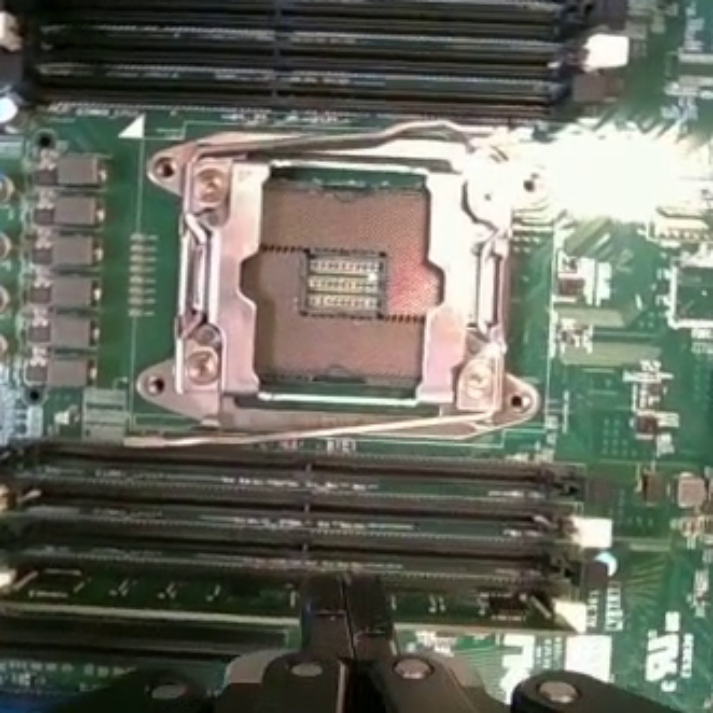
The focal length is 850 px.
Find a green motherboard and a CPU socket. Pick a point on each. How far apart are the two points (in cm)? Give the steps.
Green motherboard: at (686, 229), depth ≈ 21.4 cm
CPU socket: at (341, 291), depth ≈ 21.6 cm
Gap in the image plane ≈ 8.9 cm
Depth gap = 21.6 − 21.4 = 0.2 cm
Total distance = √(gap in the image plane² + depth gap²) = √(8.9² + 0.2²) = 8.9 cm
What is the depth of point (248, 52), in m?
0.21
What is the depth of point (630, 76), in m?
0.21
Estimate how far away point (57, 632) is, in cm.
21.6
